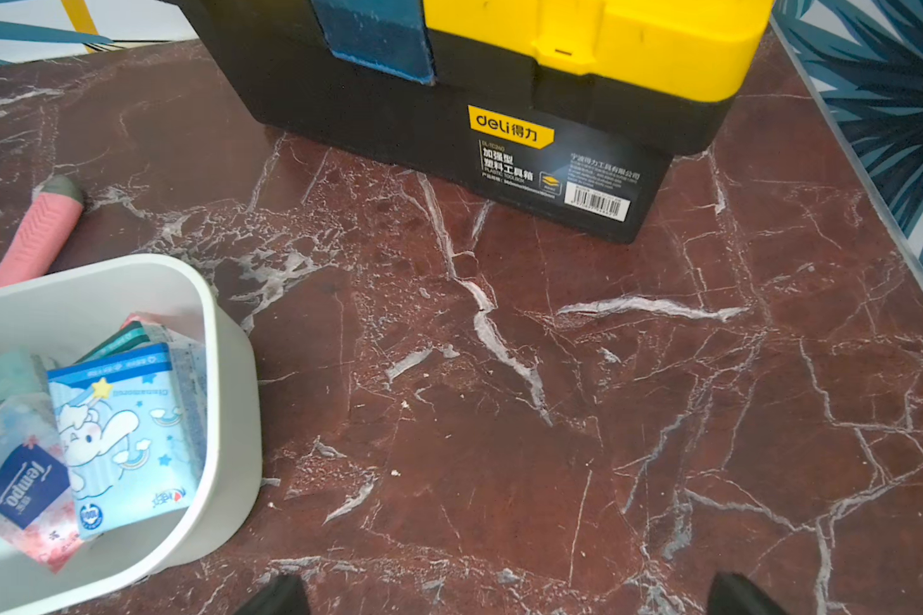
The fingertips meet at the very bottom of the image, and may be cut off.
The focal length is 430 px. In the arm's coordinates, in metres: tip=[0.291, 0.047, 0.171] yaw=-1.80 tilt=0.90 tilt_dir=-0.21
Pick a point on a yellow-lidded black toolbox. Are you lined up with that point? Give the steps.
Yellow-lidded black toolbox: pixel (500, 77)
Where the gripper would land, going straight down: (512, 576)
Error right in the image ≈ -0.005 m
Error up in the image ≈ 0.212 m
Image right, in the arm's axes = (cos(yaw), sin(yaw)) = (cos(-1.80), sin(-1.80)) = (-0.227, -0.974)
Image up, in the arm's axes = (-sin(yaw), cos(yaw)) = (0.974, -0.227)
Move = error right × image right + error up × image up = -0.005 × (-0.227, -0.974) + 0.212 × (0.974, -0.227) = (0.208, -0.043) m
Target = tip + move = (0.291, 0.047) + (0.208, -0.043) = (0.499, 0.004) m
Length of the move = √(0.208² + (-0.043)²) = 0.212 m
Lined up (within 0.02 m)? 0.212 ≥ 0.02, so no
